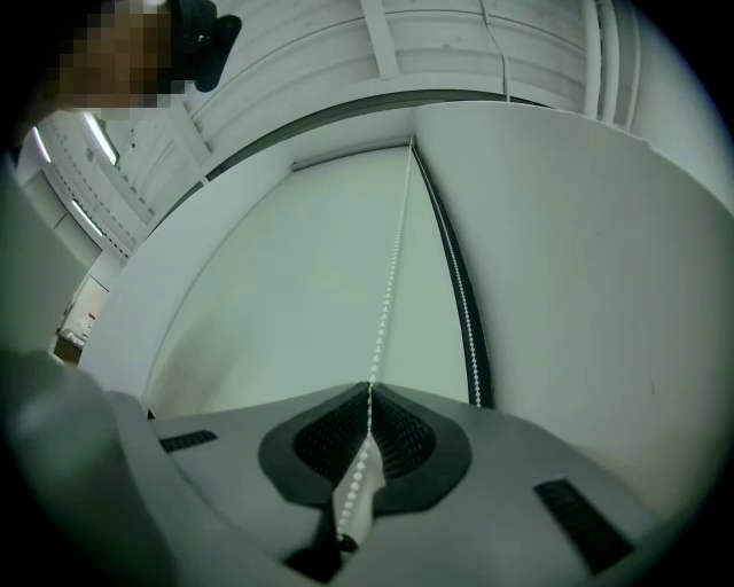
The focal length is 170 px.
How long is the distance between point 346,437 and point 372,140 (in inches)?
47.45

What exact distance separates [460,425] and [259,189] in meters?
1.050

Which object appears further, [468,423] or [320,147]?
[320,147]

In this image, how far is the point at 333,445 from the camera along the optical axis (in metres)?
0.069

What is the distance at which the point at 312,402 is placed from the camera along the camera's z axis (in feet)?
0.231

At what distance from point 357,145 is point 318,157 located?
247mm

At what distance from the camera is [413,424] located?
0.207ft

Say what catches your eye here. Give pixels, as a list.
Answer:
- chain [396,253]

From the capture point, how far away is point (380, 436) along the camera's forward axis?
0.089 metres

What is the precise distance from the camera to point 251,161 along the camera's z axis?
634 mm

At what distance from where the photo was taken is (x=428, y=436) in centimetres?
5.4

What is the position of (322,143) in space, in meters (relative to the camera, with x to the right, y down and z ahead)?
(-0.277, -0.907, 0.845)

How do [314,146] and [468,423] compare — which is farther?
[314,146]

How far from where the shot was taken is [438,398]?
0.075m

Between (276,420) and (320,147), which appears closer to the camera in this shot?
(276,420)

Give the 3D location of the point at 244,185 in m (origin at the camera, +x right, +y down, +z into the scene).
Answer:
(-0.573, -0.500, 0.628)

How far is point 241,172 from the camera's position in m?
0.595

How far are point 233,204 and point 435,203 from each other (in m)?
0.790
